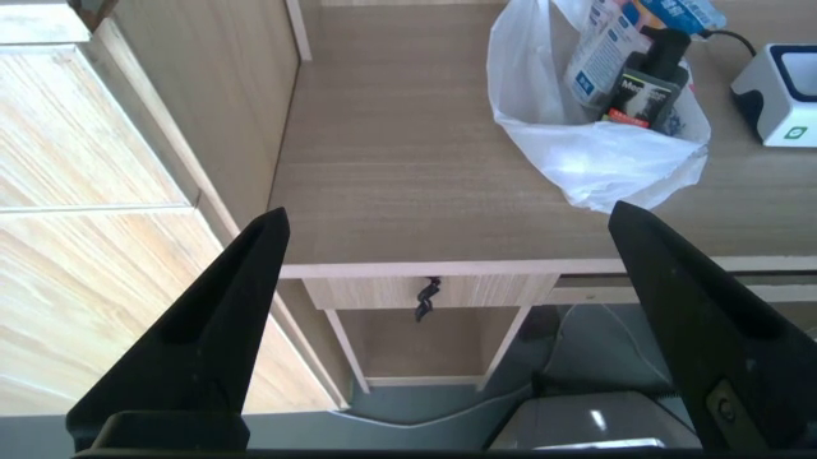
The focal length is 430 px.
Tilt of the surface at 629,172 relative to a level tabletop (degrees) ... 60
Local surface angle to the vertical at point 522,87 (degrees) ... 77
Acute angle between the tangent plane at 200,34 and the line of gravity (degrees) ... 1
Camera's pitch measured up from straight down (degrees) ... 35
